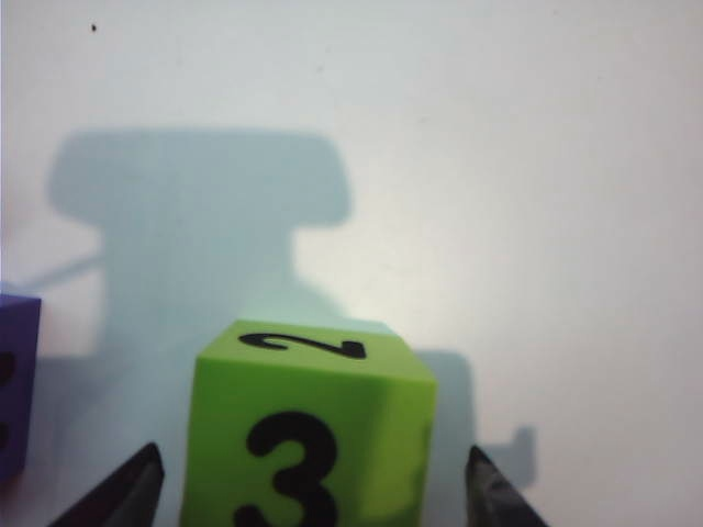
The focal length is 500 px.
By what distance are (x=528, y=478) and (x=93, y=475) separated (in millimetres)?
129

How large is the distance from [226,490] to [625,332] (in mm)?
123

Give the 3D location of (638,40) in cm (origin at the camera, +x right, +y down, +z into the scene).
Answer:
(8.2, -6.6, 14.8)

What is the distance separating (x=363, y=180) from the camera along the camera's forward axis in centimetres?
14.5

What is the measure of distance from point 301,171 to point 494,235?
0.197ft

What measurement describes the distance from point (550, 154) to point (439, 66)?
0.042m

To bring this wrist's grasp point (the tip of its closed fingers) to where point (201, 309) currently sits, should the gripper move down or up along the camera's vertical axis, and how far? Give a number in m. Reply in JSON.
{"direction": "up", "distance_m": 0.025}

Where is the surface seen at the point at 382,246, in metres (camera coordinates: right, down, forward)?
(0.006, -0.005, 0.146)

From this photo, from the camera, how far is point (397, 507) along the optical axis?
0.325ft

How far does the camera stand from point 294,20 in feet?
0.462

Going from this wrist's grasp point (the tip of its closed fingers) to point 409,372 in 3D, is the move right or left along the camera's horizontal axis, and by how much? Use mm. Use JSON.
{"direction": "right", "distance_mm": 19}

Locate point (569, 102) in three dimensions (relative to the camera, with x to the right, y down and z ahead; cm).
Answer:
(6.1, -4.8, 14.8)

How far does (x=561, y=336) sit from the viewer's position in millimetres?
152

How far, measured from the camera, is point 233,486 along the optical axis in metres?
0.096

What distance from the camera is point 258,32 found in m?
0.140

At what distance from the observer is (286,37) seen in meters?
0.141

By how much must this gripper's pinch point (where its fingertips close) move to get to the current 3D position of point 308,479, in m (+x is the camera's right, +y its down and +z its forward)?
(-0.001, 0.004, 0.002)

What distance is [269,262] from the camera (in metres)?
0.145

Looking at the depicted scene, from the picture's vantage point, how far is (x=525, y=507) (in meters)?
0.080

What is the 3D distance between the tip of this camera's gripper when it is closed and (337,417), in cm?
1.0

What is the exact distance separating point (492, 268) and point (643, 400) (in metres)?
0.063

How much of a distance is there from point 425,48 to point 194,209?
0.080 m
